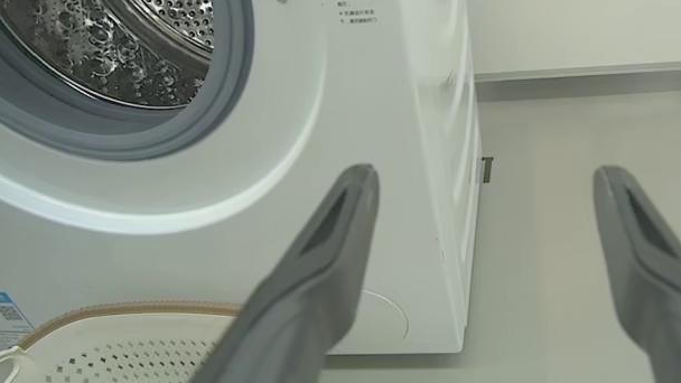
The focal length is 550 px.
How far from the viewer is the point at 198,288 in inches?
22.65

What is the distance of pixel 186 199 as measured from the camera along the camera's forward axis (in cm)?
55.1

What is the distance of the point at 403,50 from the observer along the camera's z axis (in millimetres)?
402

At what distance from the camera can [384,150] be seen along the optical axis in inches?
17.65

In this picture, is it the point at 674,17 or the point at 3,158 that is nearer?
the point at 3,158

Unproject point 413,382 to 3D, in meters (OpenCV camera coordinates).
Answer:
(0.079, 0.210, 0.615)

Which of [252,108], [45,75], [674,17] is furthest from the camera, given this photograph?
[674,17]

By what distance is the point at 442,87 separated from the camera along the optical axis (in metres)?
0.532

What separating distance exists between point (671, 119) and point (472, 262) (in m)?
0.566

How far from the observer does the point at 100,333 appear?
2.010 feet

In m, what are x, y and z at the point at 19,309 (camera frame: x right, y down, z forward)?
(-0.328, 0.122, 0.658)

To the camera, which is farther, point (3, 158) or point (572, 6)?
point (572, 6)

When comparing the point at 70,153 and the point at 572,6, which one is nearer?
the point at 70,153

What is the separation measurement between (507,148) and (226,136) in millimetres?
655

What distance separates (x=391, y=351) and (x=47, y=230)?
350 mm

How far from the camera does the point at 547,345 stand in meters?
0.607

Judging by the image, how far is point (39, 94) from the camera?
0.604 m

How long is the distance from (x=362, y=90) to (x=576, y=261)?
0.450 meters

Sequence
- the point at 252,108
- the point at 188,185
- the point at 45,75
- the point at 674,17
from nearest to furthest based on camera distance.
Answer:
the point at 252,108 → the point at 188,185 → the point at 45,75 → the point at 674,17

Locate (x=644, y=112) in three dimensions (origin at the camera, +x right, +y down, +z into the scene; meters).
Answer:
(0.609, -0.163, 1.025)

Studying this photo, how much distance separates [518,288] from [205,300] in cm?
37.2

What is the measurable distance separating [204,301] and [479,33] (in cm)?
74.2

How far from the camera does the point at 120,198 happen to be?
1.891 feet
